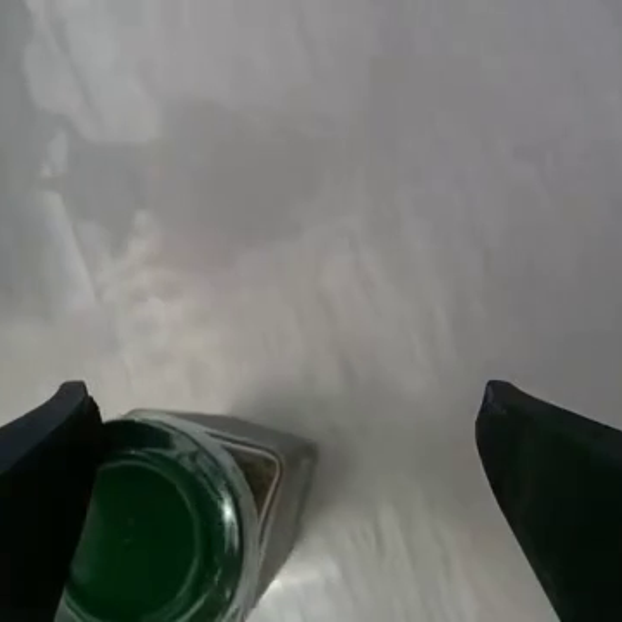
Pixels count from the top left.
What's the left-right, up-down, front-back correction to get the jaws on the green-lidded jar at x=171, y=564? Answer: Left: 2.0 cm, down: 1.2 cm and back: 2.7 cm.
